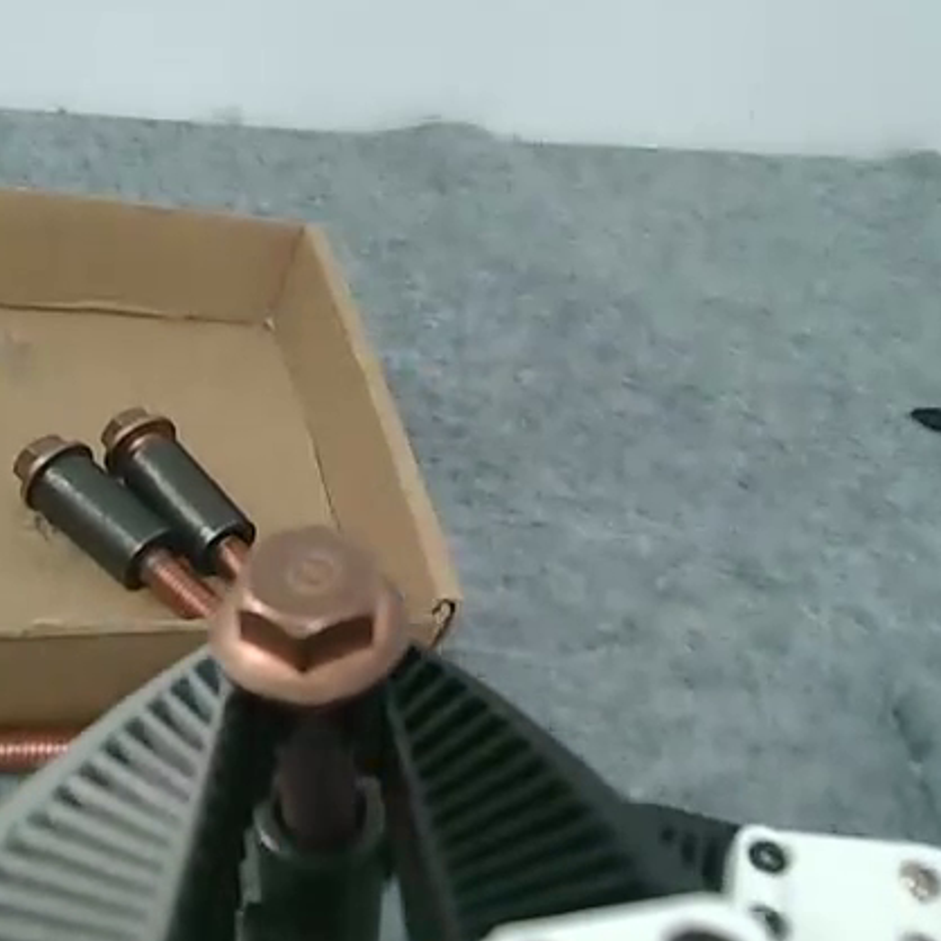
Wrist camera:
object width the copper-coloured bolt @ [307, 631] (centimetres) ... 1.8
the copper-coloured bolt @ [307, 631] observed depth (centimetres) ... 10.1
